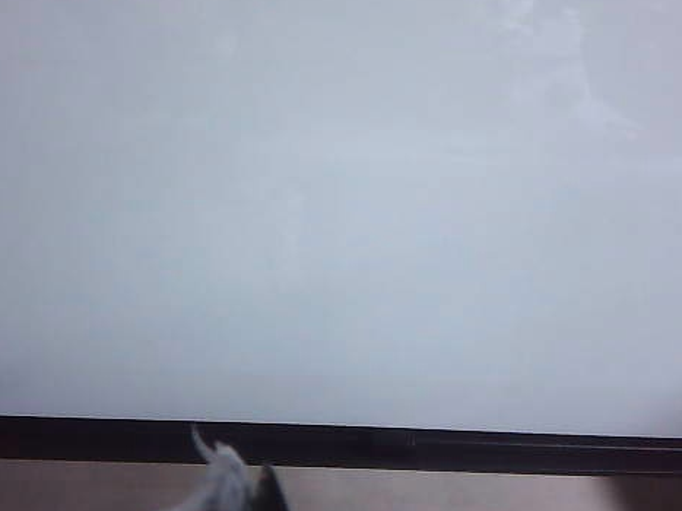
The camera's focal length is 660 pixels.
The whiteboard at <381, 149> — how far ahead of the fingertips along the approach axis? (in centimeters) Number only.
30.1
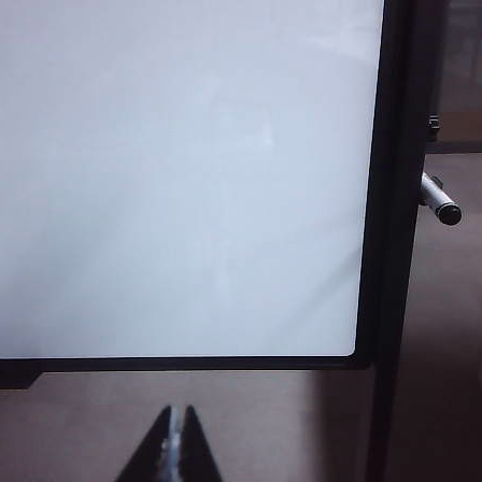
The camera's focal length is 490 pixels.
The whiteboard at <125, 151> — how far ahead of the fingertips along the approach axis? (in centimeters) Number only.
29.7
